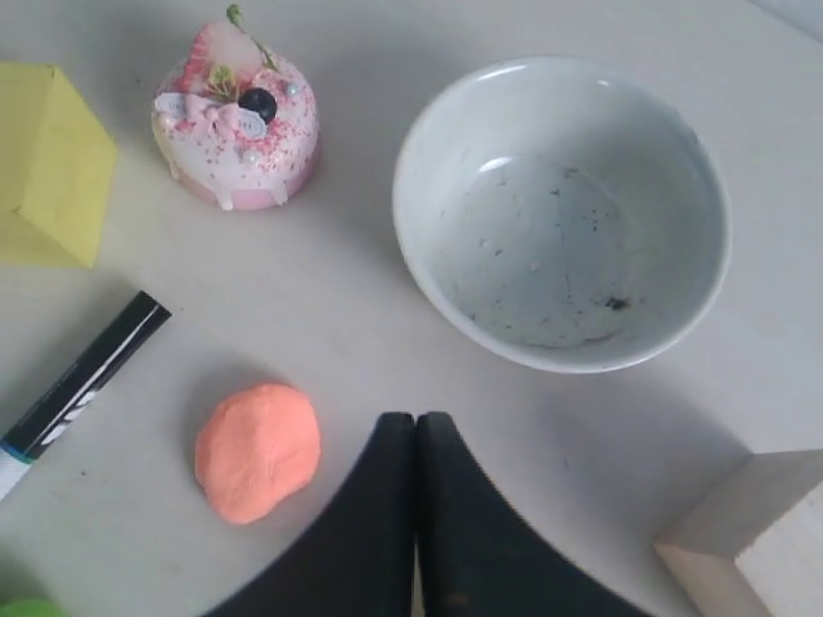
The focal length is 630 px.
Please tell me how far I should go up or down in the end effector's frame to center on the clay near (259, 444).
Down 6.8 centimetres
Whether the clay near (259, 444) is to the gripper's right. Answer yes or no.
No
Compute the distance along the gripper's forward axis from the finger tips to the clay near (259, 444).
Approximately 10.6 centimetres
